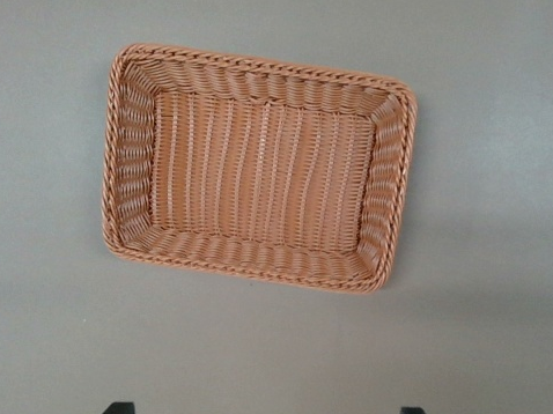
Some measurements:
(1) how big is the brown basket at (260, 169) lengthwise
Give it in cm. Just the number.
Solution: 34.2
